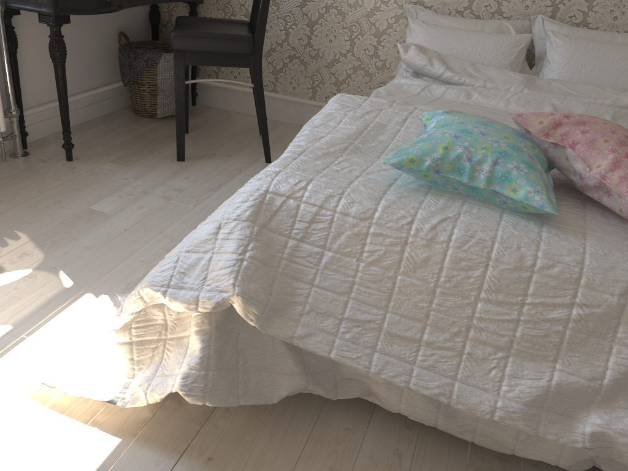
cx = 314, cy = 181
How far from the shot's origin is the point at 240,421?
1.21 meters

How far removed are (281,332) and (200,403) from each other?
0.69 ft

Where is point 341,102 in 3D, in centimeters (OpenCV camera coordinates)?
(9, -24, 167)

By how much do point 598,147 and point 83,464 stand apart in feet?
4.13

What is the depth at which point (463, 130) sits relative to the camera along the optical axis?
122 cm

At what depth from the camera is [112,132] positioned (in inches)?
108

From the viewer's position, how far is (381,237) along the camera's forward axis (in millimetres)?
1117

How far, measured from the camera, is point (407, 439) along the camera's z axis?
121 cm

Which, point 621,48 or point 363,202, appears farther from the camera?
point 621,48

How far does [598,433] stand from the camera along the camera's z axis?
96cm

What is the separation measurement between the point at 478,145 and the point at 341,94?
2.18 ft

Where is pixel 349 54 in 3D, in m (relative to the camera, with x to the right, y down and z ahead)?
(0.19, -0.67, 2.86)

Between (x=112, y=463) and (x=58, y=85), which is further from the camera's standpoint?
(x=58, y=85)

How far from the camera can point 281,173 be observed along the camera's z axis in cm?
124

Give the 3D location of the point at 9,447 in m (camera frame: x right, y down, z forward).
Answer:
(-0.62, 0.54, 1.11)

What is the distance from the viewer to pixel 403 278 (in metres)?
1.10

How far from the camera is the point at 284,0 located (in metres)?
2.88

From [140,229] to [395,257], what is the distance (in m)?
1.13

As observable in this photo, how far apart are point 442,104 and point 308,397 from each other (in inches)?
45.4

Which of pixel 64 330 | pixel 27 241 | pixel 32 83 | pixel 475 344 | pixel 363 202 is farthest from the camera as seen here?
pixel 32 83

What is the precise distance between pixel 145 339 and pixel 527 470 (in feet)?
2.89

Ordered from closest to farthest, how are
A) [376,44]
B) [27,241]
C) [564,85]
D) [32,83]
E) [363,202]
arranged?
1. [363,202]
2. [27,241]
3. [564,85]
4. [32,83]
5. [376,44]

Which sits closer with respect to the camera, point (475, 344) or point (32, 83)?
point (475, 344)
